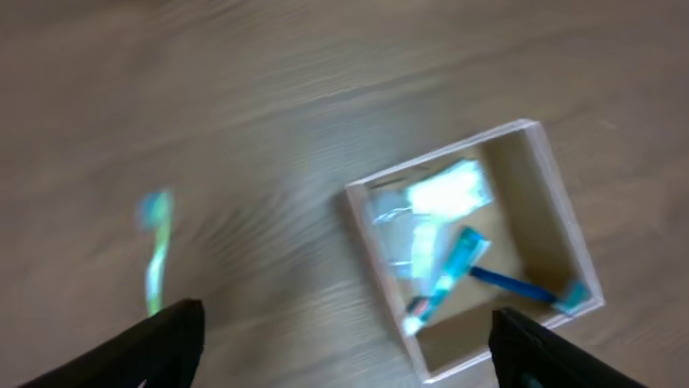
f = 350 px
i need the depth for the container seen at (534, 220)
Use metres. 0.374
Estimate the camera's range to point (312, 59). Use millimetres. 415
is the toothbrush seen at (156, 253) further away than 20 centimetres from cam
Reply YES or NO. YES
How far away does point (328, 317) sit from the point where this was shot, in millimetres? 395
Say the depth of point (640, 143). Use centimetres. 47.1
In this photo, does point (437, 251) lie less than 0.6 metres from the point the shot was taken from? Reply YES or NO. YES
